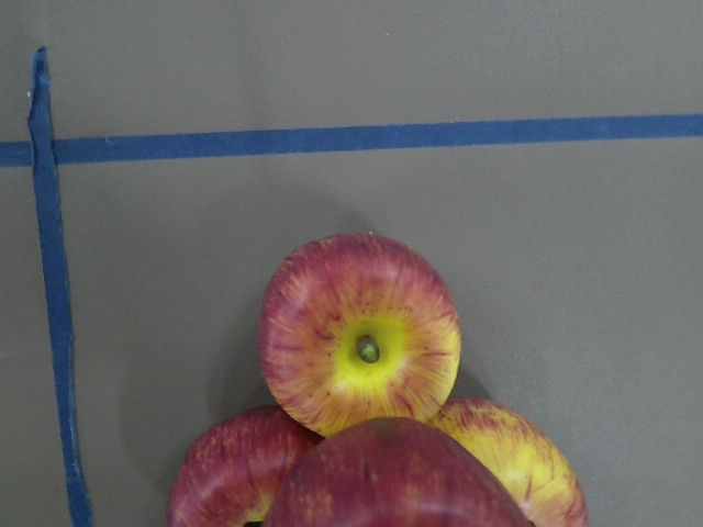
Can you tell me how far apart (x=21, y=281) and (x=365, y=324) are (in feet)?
0.47

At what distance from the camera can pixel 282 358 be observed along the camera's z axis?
0.508 ft

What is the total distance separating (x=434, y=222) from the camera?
21.0 cm

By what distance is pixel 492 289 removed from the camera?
0.21 meters

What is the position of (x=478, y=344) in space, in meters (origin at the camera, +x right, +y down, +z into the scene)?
(0.053, 0.033, 0.216)

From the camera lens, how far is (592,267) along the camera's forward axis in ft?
0.71

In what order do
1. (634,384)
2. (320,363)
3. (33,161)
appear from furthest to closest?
(634,384) > (33,161) > (320,363)

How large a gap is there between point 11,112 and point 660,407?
0.29 metres

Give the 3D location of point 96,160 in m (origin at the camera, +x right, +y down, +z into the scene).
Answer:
(-0.099, -0.041, 0.198)

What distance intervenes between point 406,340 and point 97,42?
0.533 feet

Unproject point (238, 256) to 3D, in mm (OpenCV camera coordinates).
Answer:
(-45, -4, 205)

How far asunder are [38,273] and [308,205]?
10.9 cm

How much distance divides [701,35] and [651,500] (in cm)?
20.4

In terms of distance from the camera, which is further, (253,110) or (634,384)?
(634,384)

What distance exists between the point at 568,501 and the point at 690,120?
16.4 centimetres

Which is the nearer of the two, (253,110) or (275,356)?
(275,356)

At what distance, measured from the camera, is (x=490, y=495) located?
12.7 centimetres

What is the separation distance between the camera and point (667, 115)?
0.21m

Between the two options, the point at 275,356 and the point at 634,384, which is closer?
the point at 275,356

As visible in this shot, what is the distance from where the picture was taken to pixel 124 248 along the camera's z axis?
202mm

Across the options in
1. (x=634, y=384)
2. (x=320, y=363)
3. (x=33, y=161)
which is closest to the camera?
(x=320, y=363)

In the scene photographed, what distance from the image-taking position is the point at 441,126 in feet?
0.68

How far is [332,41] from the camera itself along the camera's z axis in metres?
0.20
